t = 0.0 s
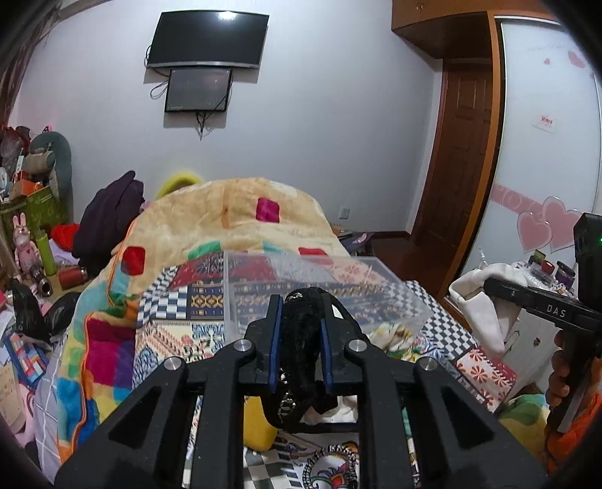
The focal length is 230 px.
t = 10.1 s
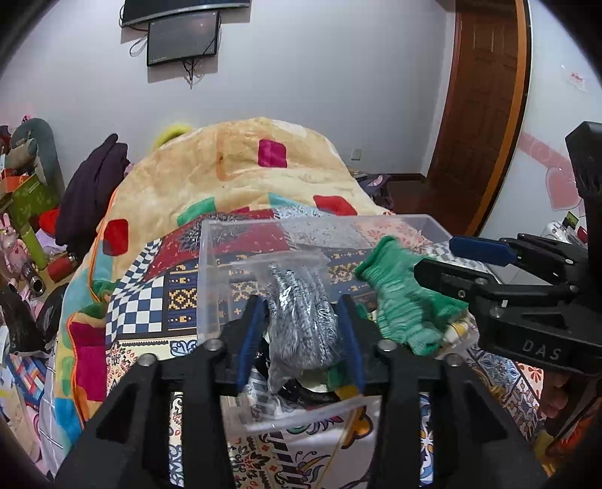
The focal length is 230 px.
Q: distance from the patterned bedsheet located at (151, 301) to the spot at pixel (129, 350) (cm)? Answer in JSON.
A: {"result_cm": 5.9}
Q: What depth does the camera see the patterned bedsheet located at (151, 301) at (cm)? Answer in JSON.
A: {"result_cm": 19.5}
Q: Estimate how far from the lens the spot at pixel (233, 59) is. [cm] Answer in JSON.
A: {"result_cm": 97.1}
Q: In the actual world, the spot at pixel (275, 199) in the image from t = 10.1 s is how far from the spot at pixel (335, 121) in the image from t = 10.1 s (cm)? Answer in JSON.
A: {"result_cm": 132.7}
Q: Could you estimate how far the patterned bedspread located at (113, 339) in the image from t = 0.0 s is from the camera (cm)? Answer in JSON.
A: {"result_cm": 32.2}
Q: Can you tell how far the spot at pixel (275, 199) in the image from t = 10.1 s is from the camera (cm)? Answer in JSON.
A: {"result_cm": 43.3}
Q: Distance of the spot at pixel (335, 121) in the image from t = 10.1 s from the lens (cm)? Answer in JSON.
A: {"result_cm": 146.7}
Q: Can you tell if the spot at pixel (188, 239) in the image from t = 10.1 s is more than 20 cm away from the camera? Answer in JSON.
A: {"result": true}
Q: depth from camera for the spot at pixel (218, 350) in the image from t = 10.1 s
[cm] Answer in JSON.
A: {"result_cm": 7.2}
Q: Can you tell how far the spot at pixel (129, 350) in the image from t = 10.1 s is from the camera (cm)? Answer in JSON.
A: {"result_cm": 14.9}
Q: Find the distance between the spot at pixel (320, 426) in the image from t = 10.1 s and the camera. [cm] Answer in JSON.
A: {"result_cm": 13.1}
